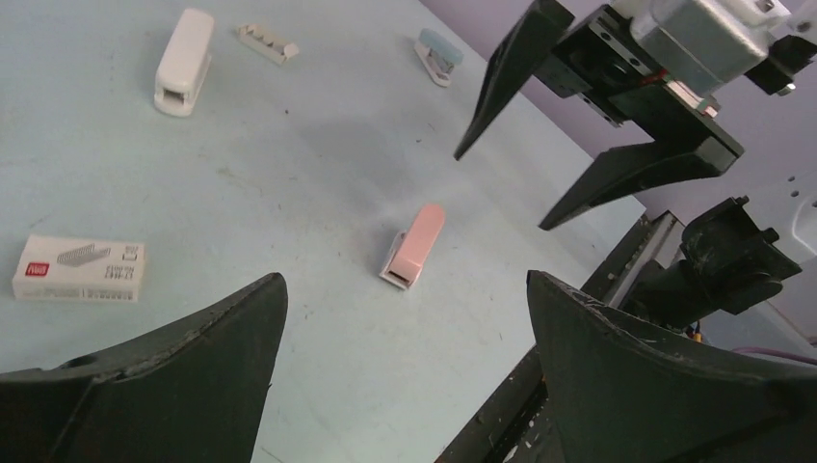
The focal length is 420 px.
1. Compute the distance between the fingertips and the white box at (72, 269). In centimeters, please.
Around 19.7 cm, I'd say.
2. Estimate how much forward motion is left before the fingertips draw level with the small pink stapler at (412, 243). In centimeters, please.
11.6 cm or so.
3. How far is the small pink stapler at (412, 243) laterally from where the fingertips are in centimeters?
Maybe 0.4 cm right.
